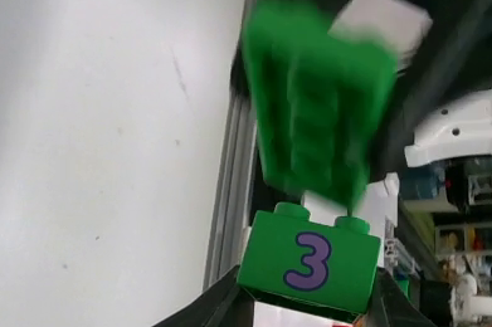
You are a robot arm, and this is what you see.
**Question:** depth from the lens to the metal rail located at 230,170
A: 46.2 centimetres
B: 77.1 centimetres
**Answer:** A

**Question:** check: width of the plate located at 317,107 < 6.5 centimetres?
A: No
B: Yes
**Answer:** B

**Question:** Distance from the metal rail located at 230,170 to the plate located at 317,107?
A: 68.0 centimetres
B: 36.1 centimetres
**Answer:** B

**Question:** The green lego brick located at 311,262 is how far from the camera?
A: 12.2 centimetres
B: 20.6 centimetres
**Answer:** A

